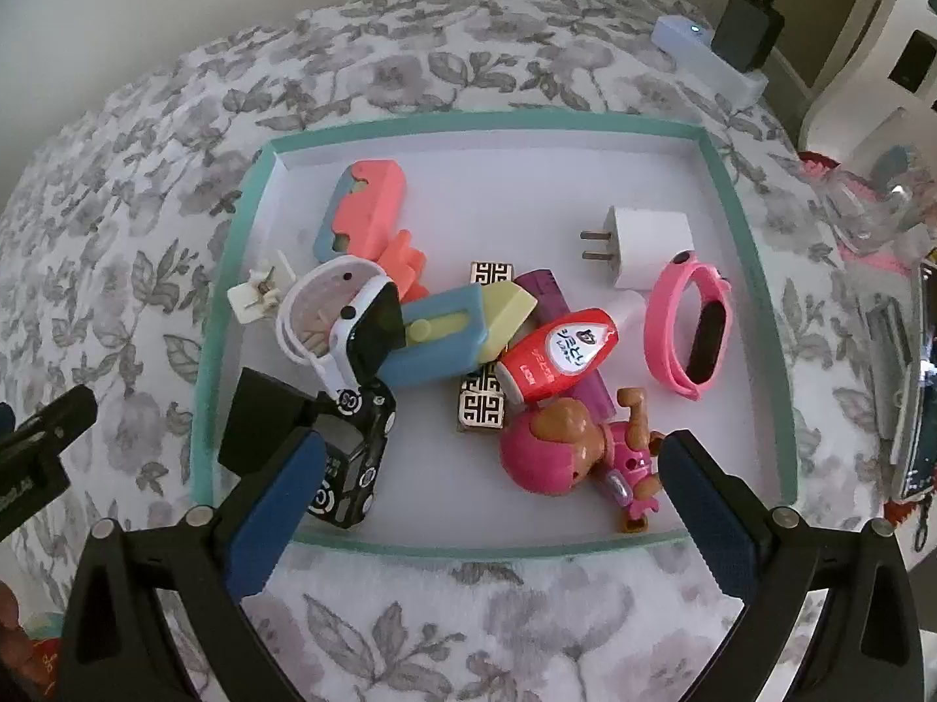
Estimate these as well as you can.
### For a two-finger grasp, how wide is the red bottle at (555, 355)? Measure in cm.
Something like 2.5 centimeters.

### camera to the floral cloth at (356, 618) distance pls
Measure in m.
That's 0.149 meters.

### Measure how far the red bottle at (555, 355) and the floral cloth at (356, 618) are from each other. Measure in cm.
About 16.3 centimeters, straight-line.

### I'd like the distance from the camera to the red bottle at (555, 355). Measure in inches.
6.3 inches, roughly.

